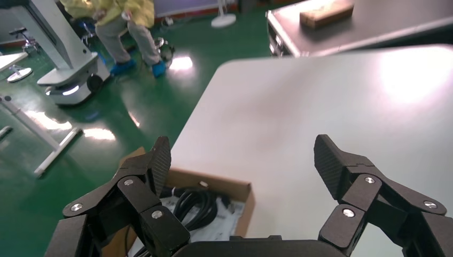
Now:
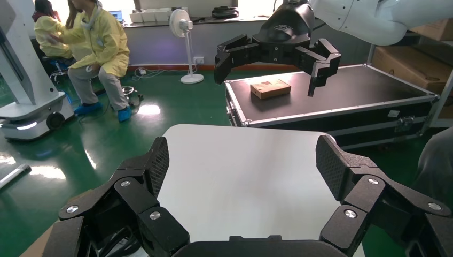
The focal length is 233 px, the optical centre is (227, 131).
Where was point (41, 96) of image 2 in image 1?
[77, 59]
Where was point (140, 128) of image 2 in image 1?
[177, 82]
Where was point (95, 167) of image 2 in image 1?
[139, 126]
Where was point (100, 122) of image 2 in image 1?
[136, 80]
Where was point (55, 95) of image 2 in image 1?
[89, 56]
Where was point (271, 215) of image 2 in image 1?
[393, 165]
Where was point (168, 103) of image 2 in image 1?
[201, 52]
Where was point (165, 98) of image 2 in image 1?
[197, 47]
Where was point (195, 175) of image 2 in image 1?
[266, 119]
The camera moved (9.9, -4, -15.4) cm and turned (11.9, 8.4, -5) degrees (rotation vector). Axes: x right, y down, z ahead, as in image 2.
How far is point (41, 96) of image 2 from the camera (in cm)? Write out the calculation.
Match in image 1: (77, 59)
Lens distortion: small
Without the rotation = (77, 59) rotated by (-11.9, -8.4, 5) degrees = (38, 90)
Parallax in y = 90 - 96 = -6 px, too small to triangulate
Depth ≈ 233.0 cm
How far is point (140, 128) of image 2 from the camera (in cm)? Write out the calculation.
Match in image 1: (177, 82)
Lens distortion: small
Without the rotation = (177, 82) rotated by (-11.9, -8.4, 5) degrees = (144, 124)
Parallax in x = 144 - 140 = 4 px, too small to triangulate
Depth ≈ 240.5 cm
